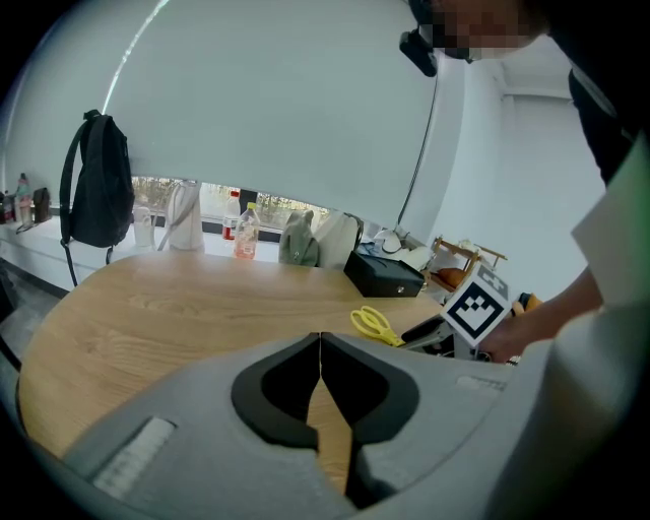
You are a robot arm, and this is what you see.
the spot at pixel [354, 237] vs the spot at pixel [313, 279] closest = the spot at pixel [313, 279]
the spot at pixel [273, 181] depth (from camera) = 592mm
the spot at pixel [365, 334] camera range = 274mm
range to the spot at pixel [326, 164] = 637mm
the spot at pixel [420, 161] observed depth = 806mm
